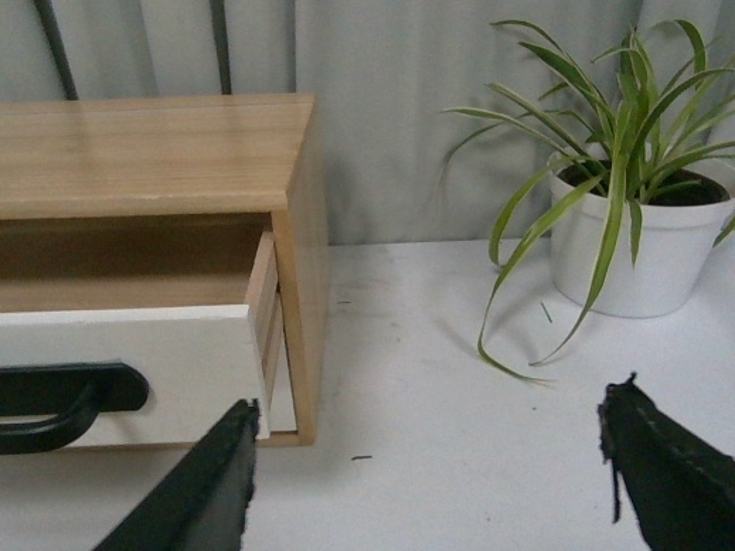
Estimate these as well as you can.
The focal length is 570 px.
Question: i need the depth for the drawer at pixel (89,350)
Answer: 25.7 centimetres

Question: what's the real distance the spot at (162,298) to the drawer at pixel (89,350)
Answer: 13.3 centimetres

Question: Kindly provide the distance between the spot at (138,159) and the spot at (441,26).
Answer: 36.1 centimetres

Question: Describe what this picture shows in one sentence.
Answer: A small wooden cabinet with a partly open white drawer sits on a white surface near a leafy green plant in a white pot, with a pale curtain behind them and the dark gripper tips at the bottom.

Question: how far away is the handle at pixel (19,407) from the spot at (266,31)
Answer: 44.4 centimetres

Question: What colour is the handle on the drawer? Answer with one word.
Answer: Black

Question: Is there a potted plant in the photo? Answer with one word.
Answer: Yes

